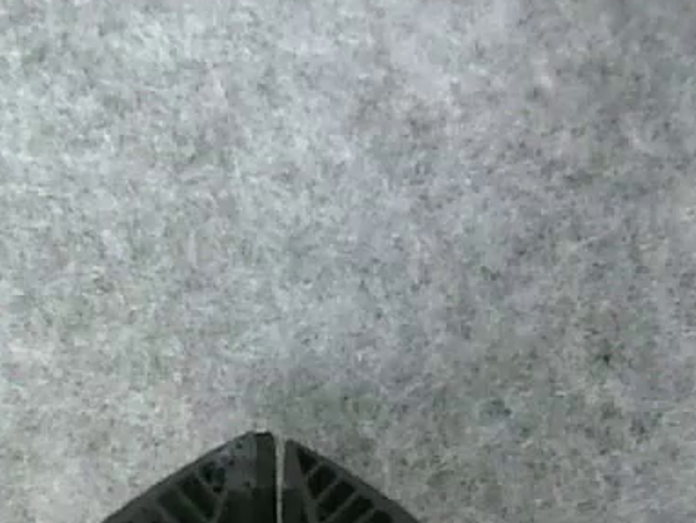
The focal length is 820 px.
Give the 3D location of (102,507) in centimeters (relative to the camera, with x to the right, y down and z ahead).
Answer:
(-4.0, 4.0, 13.1)

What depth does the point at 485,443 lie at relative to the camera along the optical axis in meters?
0.136

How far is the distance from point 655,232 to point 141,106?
9.1cm

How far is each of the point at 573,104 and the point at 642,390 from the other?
51 millimetres

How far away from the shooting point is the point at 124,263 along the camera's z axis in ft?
0.454

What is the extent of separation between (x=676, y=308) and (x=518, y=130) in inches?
1.61

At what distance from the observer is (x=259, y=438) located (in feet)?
0.400

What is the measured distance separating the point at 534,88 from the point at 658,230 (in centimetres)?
3.3

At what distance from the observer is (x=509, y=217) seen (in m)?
0.143

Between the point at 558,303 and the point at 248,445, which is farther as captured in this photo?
the point at 558,303

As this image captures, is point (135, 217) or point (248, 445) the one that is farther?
point (135, 217)

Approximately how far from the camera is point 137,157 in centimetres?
14.1

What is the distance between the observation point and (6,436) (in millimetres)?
133

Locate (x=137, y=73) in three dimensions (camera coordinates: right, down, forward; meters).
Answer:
(-0.036, -0.032, 0.144)

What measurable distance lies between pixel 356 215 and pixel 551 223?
0.034 metres

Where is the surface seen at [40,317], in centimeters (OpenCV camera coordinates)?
(-5.1, 0.9, 13.6)

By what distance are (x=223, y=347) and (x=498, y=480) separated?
0.051 metres

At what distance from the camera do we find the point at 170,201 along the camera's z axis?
140 millimetres

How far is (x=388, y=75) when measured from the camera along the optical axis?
0.478 feet

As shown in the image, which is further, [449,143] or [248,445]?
[449,143]

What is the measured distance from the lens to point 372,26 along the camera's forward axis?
0.147m
